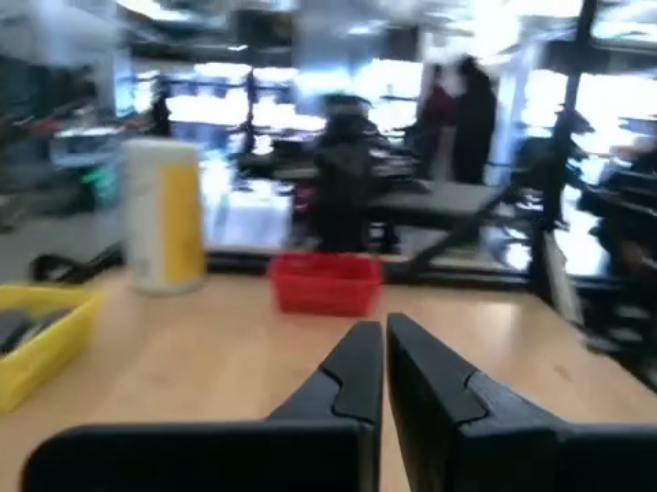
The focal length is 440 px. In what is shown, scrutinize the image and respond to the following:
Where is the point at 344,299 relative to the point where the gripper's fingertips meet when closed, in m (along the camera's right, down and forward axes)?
(0.009, 0.053, 0.494)

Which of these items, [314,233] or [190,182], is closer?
[190,182]

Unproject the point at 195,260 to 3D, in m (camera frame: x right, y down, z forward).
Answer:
(-0.198, 0.022, 0.662)

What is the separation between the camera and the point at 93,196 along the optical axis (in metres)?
4.082

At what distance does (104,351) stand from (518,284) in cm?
62.5

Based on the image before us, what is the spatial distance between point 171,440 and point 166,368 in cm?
45.9

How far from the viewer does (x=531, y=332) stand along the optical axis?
1.916ft

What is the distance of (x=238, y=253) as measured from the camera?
2.496 ft

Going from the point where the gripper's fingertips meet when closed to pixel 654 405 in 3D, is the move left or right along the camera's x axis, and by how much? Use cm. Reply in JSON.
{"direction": "right", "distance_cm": 32.3}

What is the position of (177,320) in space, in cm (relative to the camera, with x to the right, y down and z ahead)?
(-18.9, 9.3, 55.7)

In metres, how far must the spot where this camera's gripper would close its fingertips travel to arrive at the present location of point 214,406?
0.338

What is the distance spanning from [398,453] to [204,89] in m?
3.675

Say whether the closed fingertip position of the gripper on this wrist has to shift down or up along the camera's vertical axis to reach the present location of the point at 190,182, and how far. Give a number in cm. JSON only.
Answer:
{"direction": "up", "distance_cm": 10.9}

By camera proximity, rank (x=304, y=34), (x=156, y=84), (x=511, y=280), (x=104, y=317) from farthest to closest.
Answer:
(x=156, y=84) > (x=304, y=34) > (x=511, y=280) > (x=104, y=317)

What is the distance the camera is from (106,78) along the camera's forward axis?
3.928 m

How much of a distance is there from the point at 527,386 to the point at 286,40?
3.477 meters

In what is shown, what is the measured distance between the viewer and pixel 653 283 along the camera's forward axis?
74.5 centimetres

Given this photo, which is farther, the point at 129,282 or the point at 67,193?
the point at 67,193

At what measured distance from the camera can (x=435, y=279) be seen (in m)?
0.753

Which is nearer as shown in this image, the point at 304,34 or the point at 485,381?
the point at 485,381

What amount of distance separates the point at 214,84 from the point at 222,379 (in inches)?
138.70

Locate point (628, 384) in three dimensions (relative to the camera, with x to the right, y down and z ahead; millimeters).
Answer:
(332, 153, 475)

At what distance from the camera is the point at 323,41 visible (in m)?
3.359

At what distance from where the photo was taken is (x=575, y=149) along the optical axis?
0.693 meters

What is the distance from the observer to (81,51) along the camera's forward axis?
3.833 meters

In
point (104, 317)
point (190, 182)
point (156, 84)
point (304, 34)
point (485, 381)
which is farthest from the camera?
point (156, 84)

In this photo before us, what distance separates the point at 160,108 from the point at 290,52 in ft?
3.767
